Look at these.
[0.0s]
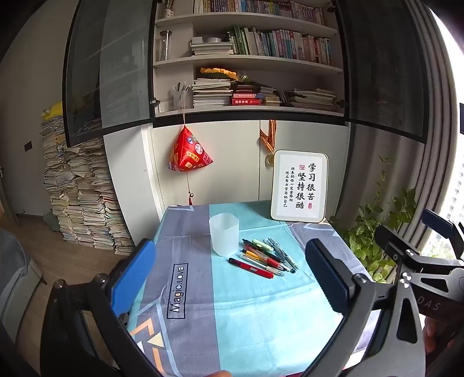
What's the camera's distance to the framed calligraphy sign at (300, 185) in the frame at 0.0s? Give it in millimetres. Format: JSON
{"answer_mm": 576}
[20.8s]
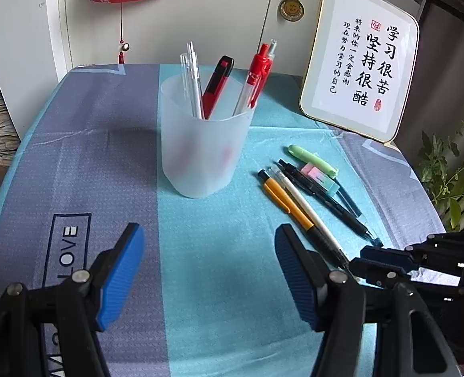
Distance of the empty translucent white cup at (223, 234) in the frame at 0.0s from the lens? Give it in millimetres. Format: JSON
{"answer_mm": 421}
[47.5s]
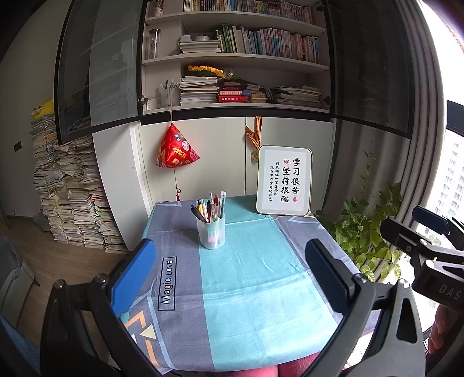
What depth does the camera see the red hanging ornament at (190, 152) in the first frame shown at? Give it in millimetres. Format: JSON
{"answer_mm": 703}
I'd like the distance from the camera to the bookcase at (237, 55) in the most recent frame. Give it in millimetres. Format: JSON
{"answer_mm": 685}
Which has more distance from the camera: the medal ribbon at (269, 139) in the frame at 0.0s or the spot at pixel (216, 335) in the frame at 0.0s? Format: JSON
{"answer": "medal ribbon at (269, 139) in the frame at 0.0s"}
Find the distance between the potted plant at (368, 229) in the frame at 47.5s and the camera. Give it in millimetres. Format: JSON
{"answer_mm": 615}
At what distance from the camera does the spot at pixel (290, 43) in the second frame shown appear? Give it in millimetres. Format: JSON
{"answer_mm": 582}
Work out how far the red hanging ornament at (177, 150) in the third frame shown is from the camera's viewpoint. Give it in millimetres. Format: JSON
{"answer_mm": 700}
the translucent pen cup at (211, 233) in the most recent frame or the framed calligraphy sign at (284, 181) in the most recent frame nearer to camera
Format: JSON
{"answer": "translucent pen cup"}
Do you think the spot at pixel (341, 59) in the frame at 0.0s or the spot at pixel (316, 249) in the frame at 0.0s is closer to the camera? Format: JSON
{"answer": "spot at pixel (316, 249) in the frame at 0.0s"}
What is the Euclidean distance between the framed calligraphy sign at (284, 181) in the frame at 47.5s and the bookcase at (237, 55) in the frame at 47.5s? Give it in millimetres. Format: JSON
{"answer_mm": 646}
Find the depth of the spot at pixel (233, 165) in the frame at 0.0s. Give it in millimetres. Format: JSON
{"answer_mm": 870}
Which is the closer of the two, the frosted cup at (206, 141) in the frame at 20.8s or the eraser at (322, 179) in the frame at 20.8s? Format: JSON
{"answer": "frosted cup"}
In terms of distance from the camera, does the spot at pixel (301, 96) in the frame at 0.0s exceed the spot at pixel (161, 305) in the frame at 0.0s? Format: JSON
{"answer": true}
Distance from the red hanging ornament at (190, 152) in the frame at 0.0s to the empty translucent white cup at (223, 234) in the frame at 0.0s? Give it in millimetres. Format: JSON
{"answer_mm": 413}
